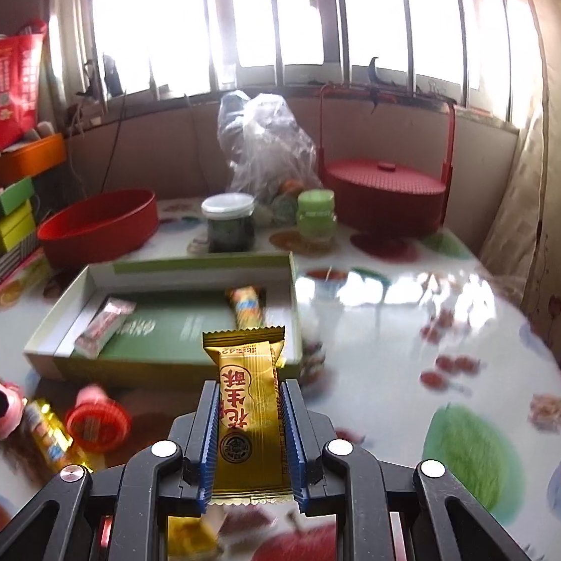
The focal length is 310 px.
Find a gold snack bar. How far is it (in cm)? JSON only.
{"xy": [252, 457], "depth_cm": 10.1}
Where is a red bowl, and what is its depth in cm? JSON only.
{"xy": [102, 227], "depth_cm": 38.7}
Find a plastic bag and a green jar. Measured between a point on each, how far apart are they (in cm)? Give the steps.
Plastic bag: at (269, 153), depth ≈ 42.1 cm
Green jar: at (316, 216), depth ≈ 38.4 cm
Offset across the image ≈ 12.8 cm
Depth offset = 42.1 - 38.4 = 3.7 cm
Straight-line distance = √(offset across the image² + depth offset²) = √(12.8² + 3.7²) = 13.3 cm
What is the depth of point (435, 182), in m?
0.410
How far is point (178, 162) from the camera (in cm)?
63.1
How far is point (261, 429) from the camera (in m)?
0.107
